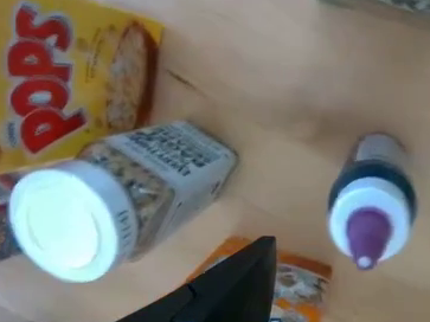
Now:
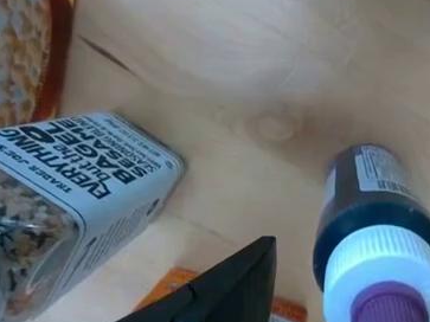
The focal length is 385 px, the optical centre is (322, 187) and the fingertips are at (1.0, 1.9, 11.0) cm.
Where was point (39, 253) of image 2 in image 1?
[154, 205]
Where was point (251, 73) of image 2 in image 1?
[286, 87]
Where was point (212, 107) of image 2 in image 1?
[257, 114]
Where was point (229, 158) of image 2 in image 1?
[270, 151]
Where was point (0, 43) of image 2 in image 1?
[118, 78]
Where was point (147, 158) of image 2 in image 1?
[211, 151]
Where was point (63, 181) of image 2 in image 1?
[163, 164]
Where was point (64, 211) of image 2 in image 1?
[165, 181]
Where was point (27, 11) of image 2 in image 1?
[133, 56]
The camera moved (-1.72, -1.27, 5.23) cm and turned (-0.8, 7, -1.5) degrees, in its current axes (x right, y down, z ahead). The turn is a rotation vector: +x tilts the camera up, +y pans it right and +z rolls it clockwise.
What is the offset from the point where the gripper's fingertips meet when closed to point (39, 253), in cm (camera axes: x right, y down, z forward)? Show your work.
Match in image 1: (154, 205)
Lens distortion: small
With the camera's turn undone = (154, 205) rotated by (0.8, -7, 1.5) degrees = (94, 195)
Parallax in y = 195 - 253 = -58 px
Pixels from centre = 195 - 187 = 8 px
Depth = (focal length * move down - pixels from centre * move ahead) / parallax = (385 * (-1.27) - 8 * 5.23) / (-58) = (-488.95 - 41.84) / (-58) = -530.79 / (-58) = 9.2 cm
Right of the camera = (x - centre x) * depth / focal length = (39 - 322) * 9.2 / 385 = -6.8 cm
Down from the camera = (y - centre y) * depth / focal length = (253 - 187) * 9.2 / 385 = 1.6 cm
From the fingertips = (right, down, depth) - fingertips = (-6.8, 1.6, 9.2) - (1.0, 1.9, 11.0) = (-7.8, -0.3, -1.8) cm
Would the fingertips close on that exact spot? no
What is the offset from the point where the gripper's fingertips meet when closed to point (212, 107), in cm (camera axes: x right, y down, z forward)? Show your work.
Match in image 1: (257, 114)
Lens distortion: small
With the camera's turn undone = (257, 114) rotated by (0.8, -7, 1.5) degrees = (209, 104)
Parallax in x = 209 - 212 = -3 px, too small to triangulate
Depth by eye ≈ 16.6 cm
Right of the camera = (x - centre x) * depth / focal length = (212 - 322) * 16.6 / 385 = -4.7 cm
Down from the camera = (y - centre y) * depth / focal length = (107 - 187) * 16.6 / 385 = -3.4 cm
From the fingertips = (right, down, depth) - fingertips = (-4.7, -3.4, 16.6) - (1.0, 1.9, 11.0) = (-5.7, -5.3, 5.6) cm
Would the fingertips close on that exact spot? no
